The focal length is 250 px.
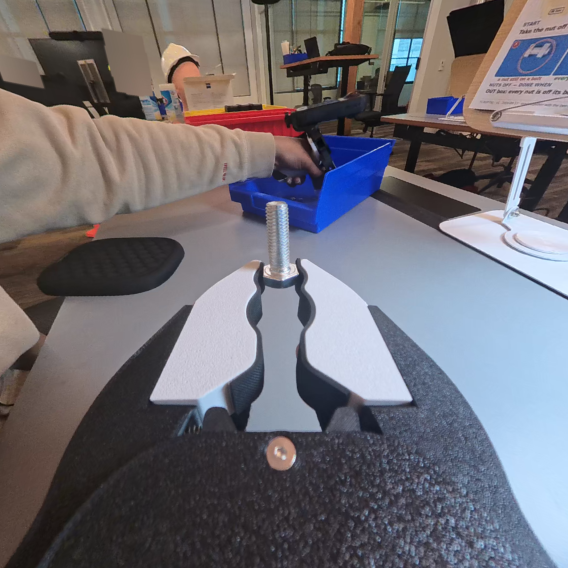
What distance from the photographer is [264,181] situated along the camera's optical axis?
20.94 inches

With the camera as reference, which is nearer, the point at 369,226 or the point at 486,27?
the point at 369,226

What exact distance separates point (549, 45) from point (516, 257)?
9.51 inches

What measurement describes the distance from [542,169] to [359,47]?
7.698ft

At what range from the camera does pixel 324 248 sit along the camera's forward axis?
0.39 m

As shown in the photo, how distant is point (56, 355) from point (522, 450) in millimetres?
399

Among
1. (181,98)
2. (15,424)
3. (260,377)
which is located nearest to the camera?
(260,377)

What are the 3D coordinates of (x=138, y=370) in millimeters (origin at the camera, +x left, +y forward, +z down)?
(41, 70, 24)

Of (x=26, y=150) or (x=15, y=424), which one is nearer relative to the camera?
(x=15, y=424)

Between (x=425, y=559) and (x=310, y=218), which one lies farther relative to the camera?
(x=310, y=218)

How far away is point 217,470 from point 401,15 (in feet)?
22.48

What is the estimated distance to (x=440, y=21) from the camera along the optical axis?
145.25 inches

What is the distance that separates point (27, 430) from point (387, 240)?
1.496ft

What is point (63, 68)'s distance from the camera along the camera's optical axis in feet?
12.74

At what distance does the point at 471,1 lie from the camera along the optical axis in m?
3.69

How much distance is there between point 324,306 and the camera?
3.74 inches

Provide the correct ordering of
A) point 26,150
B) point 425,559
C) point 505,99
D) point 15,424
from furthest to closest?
point 505,99
point 26,150
point 15,424
point 425,559

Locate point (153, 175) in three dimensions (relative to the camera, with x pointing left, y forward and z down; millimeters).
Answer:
(172, 323, -144)

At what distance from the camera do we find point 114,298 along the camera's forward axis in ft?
1.02

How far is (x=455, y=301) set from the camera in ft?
0.93

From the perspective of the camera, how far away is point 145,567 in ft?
0.12

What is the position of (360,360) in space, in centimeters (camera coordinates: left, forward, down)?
(-2.3, 7.4, 2.3)

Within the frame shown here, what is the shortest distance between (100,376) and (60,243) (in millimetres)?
2407
